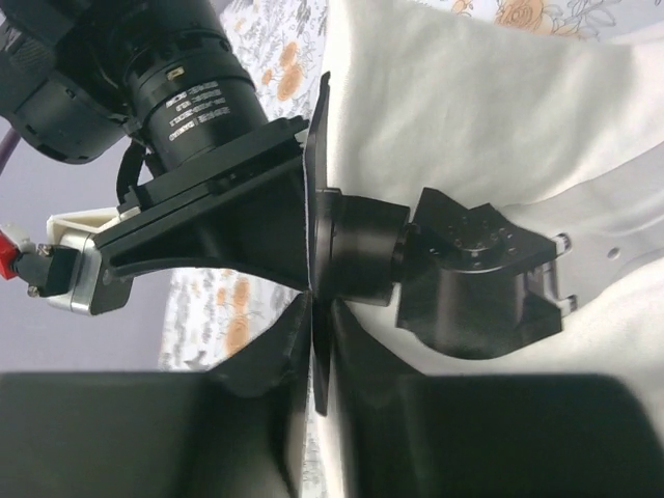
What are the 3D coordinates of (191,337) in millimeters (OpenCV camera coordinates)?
(-148, 95, 453)

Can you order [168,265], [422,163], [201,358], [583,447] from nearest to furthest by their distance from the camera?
[583,447], [168,265], [422,163], [201,358]

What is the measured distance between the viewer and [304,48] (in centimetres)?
41.5

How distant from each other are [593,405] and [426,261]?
129 mm

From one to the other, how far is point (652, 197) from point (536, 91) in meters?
0.064

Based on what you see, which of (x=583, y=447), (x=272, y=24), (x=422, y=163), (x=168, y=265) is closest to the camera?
(x=583, y=447)

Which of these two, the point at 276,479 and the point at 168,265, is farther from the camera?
the point at 168,265

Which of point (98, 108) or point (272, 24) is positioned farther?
point (272, 24)

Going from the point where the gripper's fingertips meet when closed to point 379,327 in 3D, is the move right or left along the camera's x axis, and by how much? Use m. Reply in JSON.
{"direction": "right", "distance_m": 0.023}

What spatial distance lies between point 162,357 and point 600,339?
47.0 cm

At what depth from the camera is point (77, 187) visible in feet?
1.646

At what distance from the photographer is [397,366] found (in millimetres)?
84

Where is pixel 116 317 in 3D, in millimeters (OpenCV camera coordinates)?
(-260, 82, 507)

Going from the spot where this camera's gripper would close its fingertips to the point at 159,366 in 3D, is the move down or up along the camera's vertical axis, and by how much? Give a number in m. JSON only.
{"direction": "down", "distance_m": 0.124}

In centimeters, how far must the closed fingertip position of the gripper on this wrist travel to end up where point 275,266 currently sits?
2.2

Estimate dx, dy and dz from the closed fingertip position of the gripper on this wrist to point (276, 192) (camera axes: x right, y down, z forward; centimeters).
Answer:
(-1.6, -4.1, 0.4)

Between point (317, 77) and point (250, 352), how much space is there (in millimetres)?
347

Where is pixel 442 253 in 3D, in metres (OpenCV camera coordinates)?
(0.047, 0.000, 0.162)

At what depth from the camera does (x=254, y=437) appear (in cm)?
4.2

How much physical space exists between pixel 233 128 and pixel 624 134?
0.163m

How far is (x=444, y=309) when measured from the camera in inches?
6.15

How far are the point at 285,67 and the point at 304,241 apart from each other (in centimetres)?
34.3

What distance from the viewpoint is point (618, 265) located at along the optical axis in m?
0.160

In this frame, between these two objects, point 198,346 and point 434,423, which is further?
point 198,346

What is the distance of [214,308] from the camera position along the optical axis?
43.1 centimetres

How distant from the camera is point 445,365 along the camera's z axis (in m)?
0.159

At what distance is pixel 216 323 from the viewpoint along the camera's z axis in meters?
0.420
